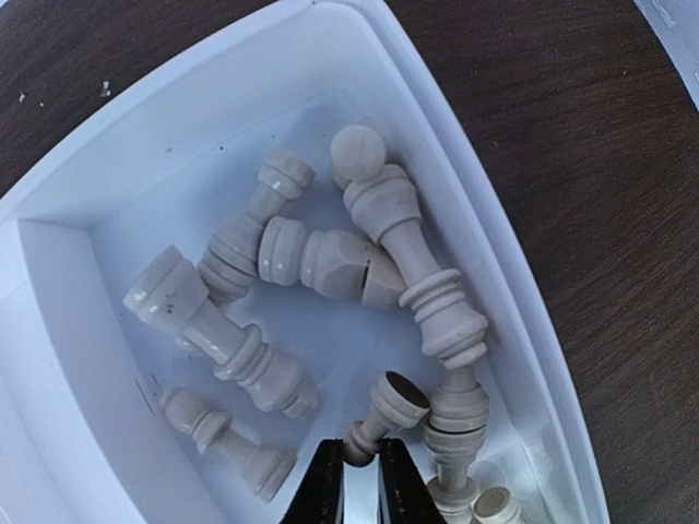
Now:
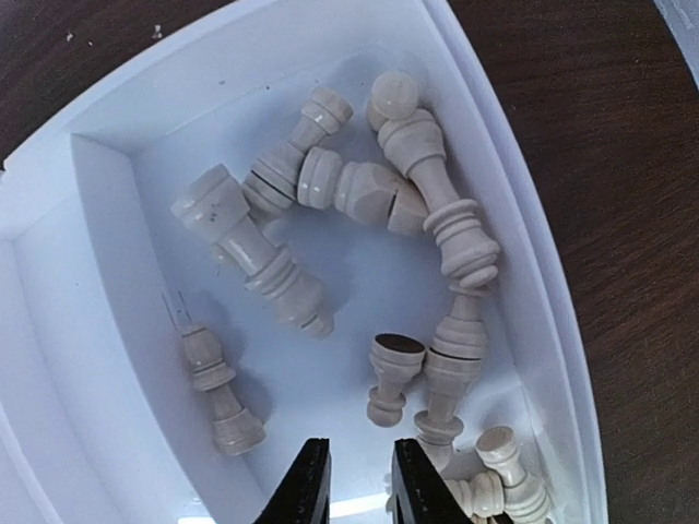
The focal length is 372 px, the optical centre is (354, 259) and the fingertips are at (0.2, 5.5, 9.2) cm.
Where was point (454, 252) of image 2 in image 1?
[436, 334]
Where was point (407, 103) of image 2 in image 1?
[373, 163]
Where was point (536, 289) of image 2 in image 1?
[529, 361]
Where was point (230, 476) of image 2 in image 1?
out of view
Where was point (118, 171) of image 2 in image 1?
[73, 251]
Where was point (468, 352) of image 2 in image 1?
[467, 424]
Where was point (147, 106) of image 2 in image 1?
[92, 182]
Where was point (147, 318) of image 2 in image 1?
[121, 408]
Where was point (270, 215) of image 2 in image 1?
[232, 295]
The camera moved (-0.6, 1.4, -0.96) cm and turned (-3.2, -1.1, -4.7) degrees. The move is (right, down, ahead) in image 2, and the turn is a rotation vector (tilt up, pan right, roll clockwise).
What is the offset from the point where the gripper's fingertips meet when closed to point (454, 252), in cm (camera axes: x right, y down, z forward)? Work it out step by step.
In image 1: (436, 334)
Lens distortion: small
Without the rotation = (436, 334) rotated by (3.2, 1.1, 4.7) degrees = (437, 320)
Shift in y = 320 - 252 = 68 px
Pixels from centre = 320 - 259 = 61 px
Depth = (focal length * move down - pixels from centre * move ahead) / shift = (372 * 1.4 - 61 * (-0.96)) / 68 = (520.8 - (-58.56)) / 68 = 579.36 / 68 = 8.5 cm
Right of the camera = (x - centre x) * depth / focal length = (454 - 354) * 8.5 / 372 = 2.3 cm
Down from the camera = (y - centre y) * depth / focal length = (252 - 259) * 8.5 / 372 = -0.2 cm
From the fingertips = (right, down, depth) - fingertips = (2.3, -0.2, 8.5) - (0.2, 5.5, 9.2) = (2.1, -5.7, -0.7) cm
Would the fingertips close on that exact spot? no
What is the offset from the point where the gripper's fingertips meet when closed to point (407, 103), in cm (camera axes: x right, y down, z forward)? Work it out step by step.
In image 1: (373, 163)
Lens distortion: too large to triangulate
Estimated depth ≈ 8.7 cm
Right of the camera ≈ 1.3 cm
Down from the camera ≈ -3.9 cm
From the fingertips = (right, down, depth) - fingertips = (1.3, -3.9, 8.7) - (0.2, 5.5, 9.2) = (1.1, -9.4, -0.5) cm
Would the fingertips close on that exact spot? no
